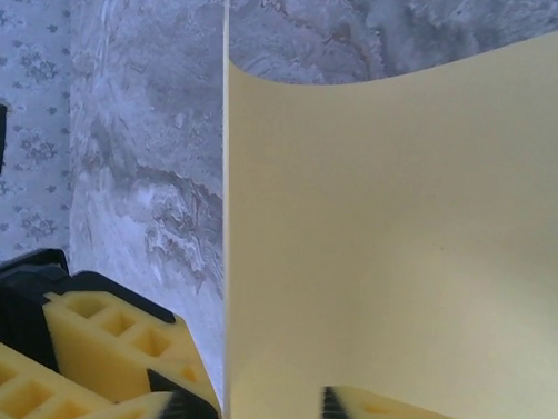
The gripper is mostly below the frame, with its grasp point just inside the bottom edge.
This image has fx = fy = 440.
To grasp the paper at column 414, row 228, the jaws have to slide right.
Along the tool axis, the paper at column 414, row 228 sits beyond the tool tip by 62 mm.
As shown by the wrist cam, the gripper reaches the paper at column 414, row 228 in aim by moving up.
